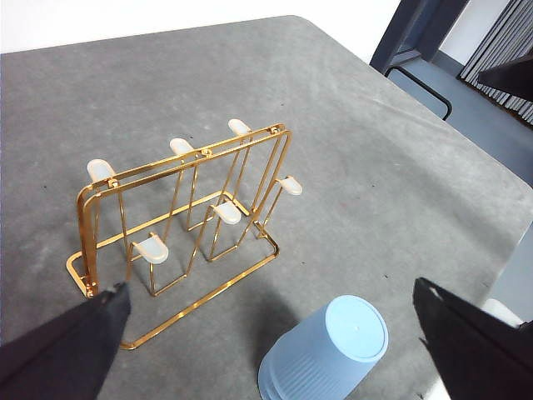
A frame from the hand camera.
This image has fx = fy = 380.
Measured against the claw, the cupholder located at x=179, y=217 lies left.
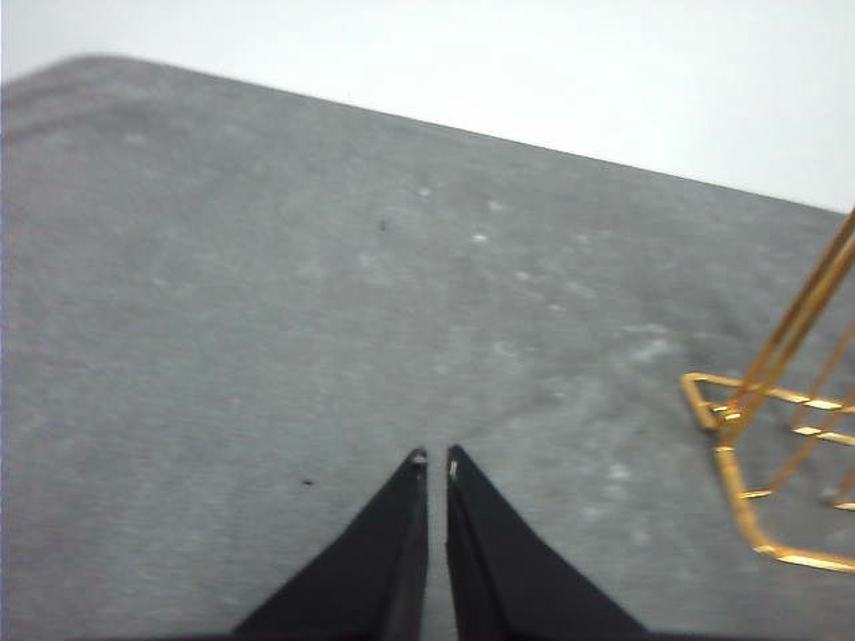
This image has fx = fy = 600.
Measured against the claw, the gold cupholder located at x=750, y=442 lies right.
